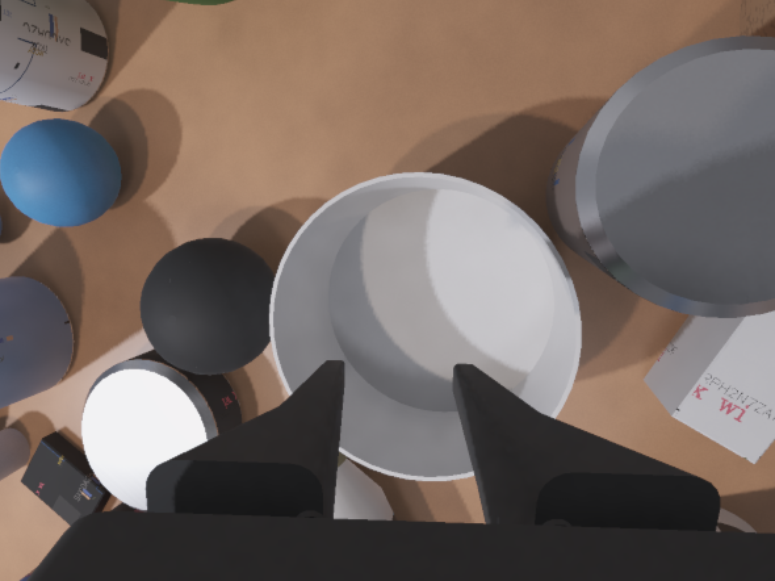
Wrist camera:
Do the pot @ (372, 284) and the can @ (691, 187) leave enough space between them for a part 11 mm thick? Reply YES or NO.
NO
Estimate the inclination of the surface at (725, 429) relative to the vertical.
90°
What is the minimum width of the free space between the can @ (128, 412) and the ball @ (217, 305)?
10 mm
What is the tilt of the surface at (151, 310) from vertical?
66°
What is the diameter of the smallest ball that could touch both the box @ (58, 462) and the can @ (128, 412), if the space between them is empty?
24 mm
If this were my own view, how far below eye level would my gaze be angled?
75°
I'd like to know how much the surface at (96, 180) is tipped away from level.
76°
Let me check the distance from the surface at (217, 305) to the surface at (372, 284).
78 mm
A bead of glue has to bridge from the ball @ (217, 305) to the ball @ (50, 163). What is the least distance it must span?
50 mm
